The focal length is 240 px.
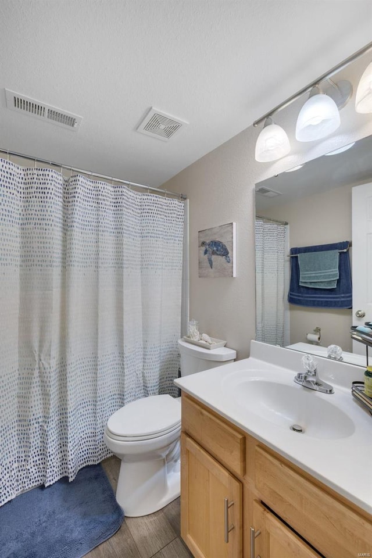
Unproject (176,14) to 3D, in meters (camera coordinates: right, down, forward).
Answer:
(-0.03, -0.96, 0.86)

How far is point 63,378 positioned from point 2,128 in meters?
1.59

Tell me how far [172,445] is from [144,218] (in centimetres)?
154

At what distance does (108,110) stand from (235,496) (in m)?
1.84

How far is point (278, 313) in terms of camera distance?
1.30 m

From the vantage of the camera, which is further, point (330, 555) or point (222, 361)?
point (222, 361)

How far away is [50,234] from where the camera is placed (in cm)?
144

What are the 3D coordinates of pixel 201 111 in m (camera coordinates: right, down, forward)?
(0.09, -0.94, 1.33)

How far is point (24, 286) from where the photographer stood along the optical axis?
4.64 ft

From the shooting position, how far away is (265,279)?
1.37 metres

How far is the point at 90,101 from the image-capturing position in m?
1.25

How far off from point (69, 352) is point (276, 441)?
1292 mm

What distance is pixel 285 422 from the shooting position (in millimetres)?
963

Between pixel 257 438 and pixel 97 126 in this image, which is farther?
pixel 97 126

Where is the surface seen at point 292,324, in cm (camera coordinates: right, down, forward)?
(55, 23, 123)

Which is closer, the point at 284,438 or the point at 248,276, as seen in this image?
the point at 284,438

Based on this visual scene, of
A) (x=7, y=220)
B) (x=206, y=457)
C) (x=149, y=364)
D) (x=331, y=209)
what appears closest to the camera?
(x=206, y=457)

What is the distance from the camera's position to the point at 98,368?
1618mm

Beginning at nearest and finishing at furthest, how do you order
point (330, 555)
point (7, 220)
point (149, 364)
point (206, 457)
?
1. point (330, 555)
2. point (206, 457)
3. point (7, 220)
4. point (149, 364)

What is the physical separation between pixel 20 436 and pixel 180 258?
1567 mm

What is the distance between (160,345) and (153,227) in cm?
95

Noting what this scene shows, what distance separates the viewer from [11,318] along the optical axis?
4.45 ft

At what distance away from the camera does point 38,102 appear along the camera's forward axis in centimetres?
125
